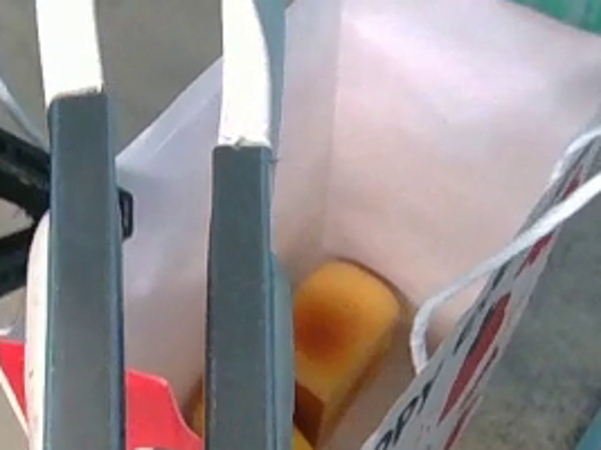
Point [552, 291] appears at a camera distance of 58 centimeters.
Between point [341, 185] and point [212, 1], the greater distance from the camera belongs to point [212, 1].
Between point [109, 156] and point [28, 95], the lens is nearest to point [109, 156].
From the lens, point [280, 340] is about 9 centimeters away.
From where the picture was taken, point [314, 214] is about 45 centimeters away.
